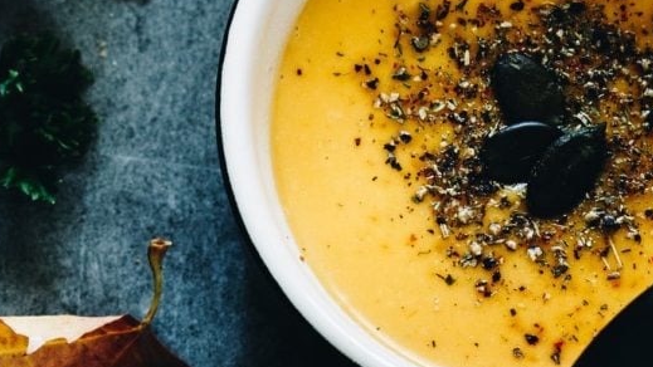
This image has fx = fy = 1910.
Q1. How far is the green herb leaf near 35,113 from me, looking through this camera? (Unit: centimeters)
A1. about 32.1 cm

